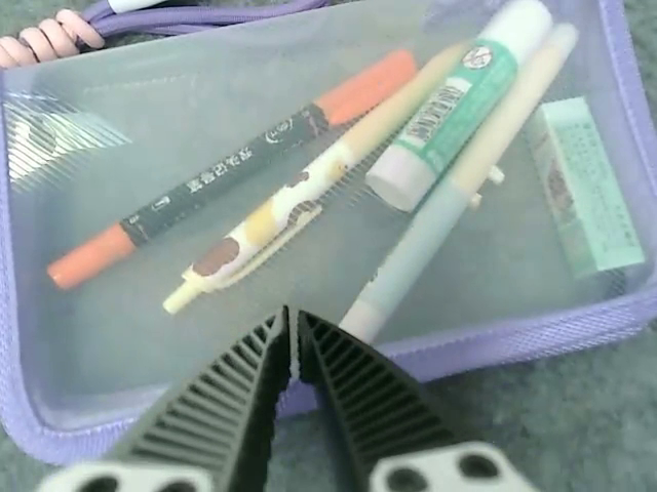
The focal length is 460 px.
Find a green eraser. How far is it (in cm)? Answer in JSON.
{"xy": [598, 238], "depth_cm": 16.2}
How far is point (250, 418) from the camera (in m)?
0.088
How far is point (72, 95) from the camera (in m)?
0.175
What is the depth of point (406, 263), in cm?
15.9
